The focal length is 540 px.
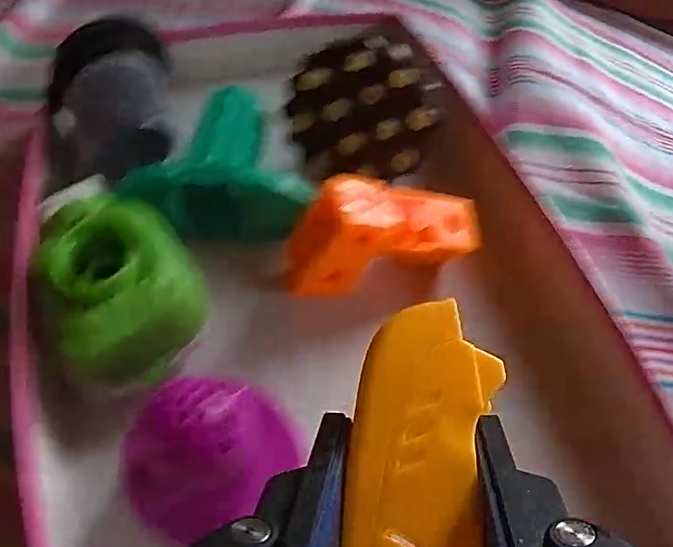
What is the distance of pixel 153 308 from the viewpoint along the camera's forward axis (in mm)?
146

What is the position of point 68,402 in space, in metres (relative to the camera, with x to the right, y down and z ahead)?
(-0.090, 0.041, 0.158)

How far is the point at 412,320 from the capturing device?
0.117 meters

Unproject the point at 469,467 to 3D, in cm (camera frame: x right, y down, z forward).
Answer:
(2.6, 3.9, 10.0)

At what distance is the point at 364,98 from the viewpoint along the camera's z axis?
0.192 meters

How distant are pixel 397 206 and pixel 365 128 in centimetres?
4.3

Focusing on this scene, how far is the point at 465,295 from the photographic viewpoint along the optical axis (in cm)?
19.9

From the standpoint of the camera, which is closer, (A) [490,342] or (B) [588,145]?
(A) [490,342]

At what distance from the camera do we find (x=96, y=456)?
0.493 feet

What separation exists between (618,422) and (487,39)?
286 mm

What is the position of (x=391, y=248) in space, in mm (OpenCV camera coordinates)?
(18, -8, 180)

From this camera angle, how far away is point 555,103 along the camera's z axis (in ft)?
0.901

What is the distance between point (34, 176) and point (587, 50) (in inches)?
14.46

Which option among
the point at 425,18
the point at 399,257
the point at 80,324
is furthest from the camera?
the point at 425,18

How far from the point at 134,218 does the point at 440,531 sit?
126 millimetres

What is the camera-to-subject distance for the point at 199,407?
12.2 centimetres

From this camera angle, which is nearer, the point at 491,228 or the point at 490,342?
the point at 490,342

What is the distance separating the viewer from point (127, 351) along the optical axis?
14.2cm

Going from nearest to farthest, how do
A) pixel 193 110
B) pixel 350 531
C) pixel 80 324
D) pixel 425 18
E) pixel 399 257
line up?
pixel 350 531 < pixel 80 324 < pixel 399 257 < pixel 193 110 < pixel 425 18

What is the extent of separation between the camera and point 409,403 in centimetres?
10.7

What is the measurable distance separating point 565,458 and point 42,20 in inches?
15.85

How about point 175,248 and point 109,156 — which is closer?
point 175,248

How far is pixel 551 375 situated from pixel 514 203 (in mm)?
71
